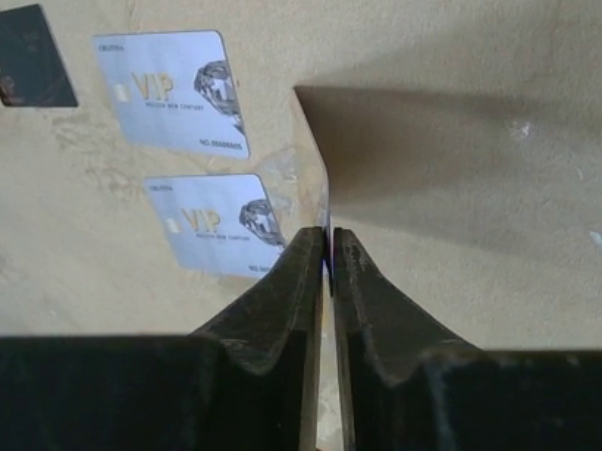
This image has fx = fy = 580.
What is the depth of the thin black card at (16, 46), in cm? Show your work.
Real span: about 5.2 cm
Opposite edges: (3, 12), (39, 106)
Span in the image = sqrt((39 - 3)^2 + (106 - 12)^2) = 101 px
Distance from the camera = focal length * real span / span in the image = 580 * 5.2 / 101 = 29.9 cm
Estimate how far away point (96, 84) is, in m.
0.279
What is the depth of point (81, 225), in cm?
35.8
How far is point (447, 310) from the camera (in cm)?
21.4
